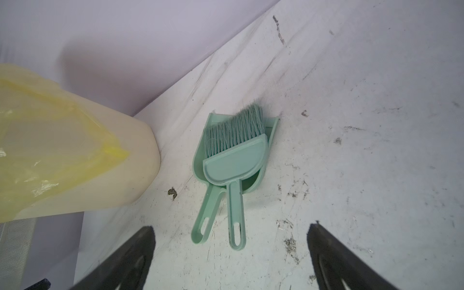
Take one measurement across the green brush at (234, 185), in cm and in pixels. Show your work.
Physical size ~ 18.9 cm
Endpoints: (233, 248), (236, 114)
Size in the image = sqrt((236 - 233)**2 + (248 - 114)**2) = 134 px
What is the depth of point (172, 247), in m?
0.326
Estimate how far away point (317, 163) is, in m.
0.215
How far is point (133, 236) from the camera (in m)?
0.082
